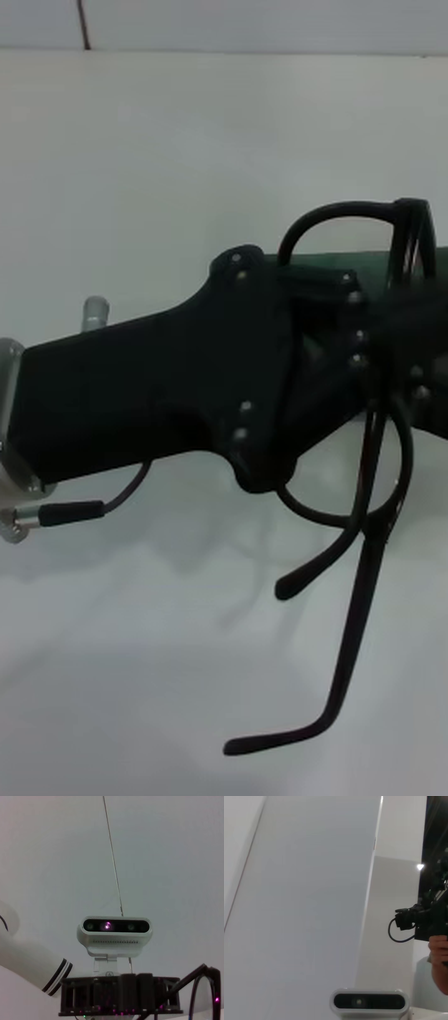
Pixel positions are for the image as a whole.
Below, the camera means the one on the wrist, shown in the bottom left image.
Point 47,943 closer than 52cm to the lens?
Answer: No
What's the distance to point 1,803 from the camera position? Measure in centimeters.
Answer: About 81.3cm from the camera.
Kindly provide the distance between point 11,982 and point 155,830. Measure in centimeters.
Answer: Straight line: 60.7cm.
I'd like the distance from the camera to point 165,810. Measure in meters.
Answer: I'd estimate 0.845m.
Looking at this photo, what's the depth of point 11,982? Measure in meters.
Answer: That's 0.812m.
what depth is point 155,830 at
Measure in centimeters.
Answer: 84.4cm, roughly.
